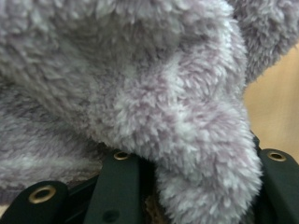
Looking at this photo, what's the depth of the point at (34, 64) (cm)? 7.0cm
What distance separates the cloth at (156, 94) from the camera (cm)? 6.6cm
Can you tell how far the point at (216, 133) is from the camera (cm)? 5.9cm
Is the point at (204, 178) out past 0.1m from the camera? Nope
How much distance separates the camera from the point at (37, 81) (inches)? 2.9in
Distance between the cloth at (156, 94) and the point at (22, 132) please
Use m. 0.065m
